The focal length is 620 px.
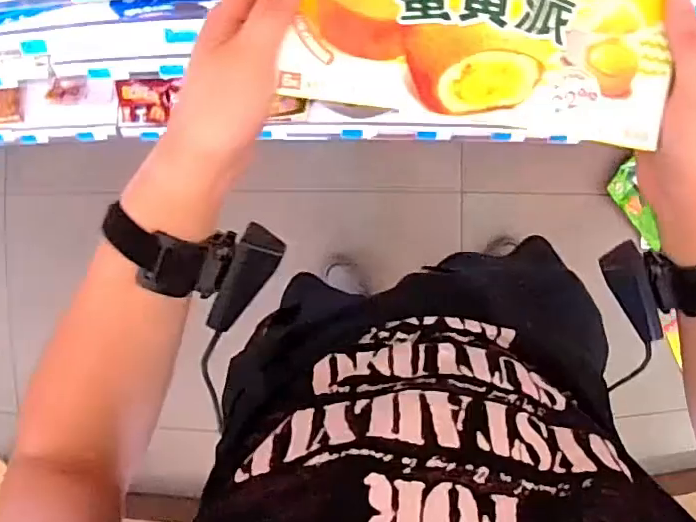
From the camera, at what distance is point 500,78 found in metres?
0.323

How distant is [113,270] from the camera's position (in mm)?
350

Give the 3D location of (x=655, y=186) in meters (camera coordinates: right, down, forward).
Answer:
(0.193, -0.045, 0.349)

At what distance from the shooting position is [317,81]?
335 mm

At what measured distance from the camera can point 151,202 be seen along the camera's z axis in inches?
13.39

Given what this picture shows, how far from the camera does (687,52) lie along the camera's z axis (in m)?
0.290

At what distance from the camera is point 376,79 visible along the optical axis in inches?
12.98

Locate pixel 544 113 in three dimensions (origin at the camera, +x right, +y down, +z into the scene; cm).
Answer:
(11.0, -8.3, 32.7)

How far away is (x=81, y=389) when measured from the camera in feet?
1.123

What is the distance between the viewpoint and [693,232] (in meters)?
0.342

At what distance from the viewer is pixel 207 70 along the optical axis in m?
0.323
